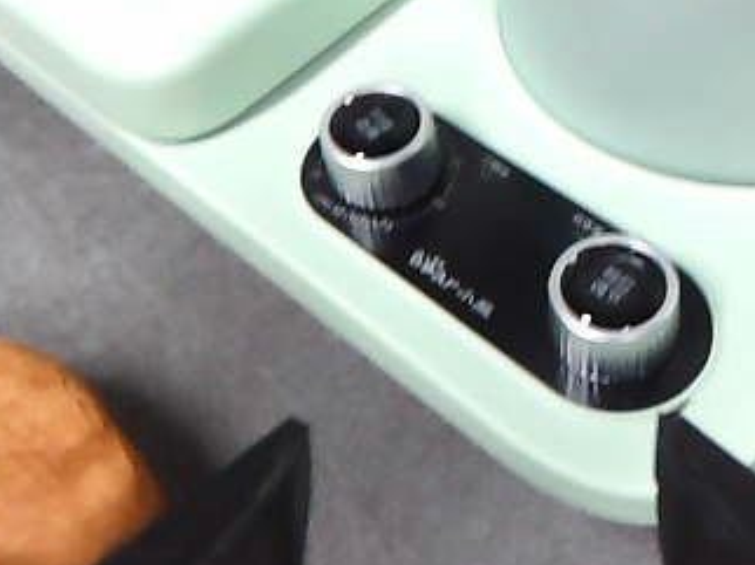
How wide do my fingers need to spread to hold the knob at (378, 137)? I need it in cm. Number only. 3.3
